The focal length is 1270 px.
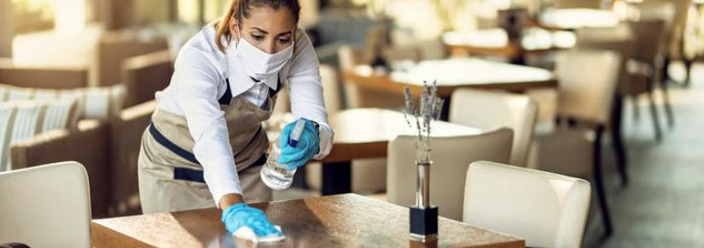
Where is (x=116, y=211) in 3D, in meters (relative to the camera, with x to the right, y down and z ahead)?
(-1.16, 0.43, 6.28)

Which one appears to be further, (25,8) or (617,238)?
(25,8)

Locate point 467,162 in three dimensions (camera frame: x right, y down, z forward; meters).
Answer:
(0.38, 0.13, 4.23)

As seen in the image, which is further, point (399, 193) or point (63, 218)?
point (399, 193)

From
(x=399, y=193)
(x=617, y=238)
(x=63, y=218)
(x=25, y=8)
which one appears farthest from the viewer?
(x=25, y=8)

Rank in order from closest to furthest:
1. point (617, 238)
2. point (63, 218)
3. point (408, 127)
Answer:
point (63, 218) → point (408, 127) → point (617, 238)

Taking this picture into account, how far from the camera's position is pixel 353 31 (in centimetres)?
1290

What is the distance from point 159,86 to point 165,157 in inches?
187

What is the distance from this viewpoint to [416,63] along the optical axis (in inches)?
312

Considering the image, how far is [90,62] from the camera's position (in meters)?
10.3

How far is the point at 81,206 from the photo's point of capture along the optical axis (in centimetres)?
335

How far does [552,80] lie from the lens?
707 centimetres

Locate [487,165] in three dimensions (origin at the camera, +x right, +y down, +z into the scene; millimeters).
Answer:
(367, 112, 3441)

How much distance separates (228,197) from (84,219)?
1.62 ft

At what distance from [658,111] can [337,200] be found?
28.9ft

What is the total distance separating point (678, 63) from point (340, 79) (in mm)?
8364

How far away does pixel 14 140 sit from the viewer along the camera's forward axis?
5.54 meters

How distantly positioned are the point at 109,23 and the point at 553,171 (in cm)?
665

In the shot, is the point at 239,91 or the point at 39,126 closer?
the point at 239,91

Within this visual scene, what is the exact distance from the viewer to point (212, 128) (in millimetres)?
3201

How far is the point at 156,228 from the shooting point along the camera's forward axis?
300cm

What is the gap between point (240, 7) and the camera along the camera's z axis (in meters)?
3.33

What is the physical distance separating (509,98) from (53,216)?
246cm
